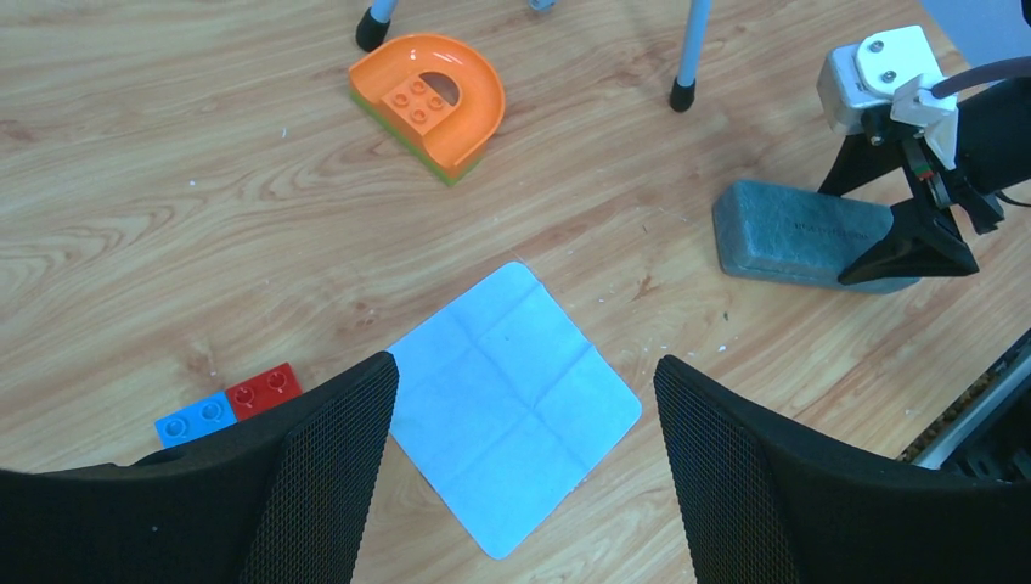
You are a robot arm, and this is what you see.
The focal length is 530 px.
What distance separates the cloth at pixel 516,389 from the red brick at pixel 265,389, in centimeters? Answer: 14.3
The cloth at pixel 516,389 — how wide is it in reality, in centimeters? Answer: 13.4
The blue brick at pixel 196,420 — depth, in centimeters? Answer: 24.7
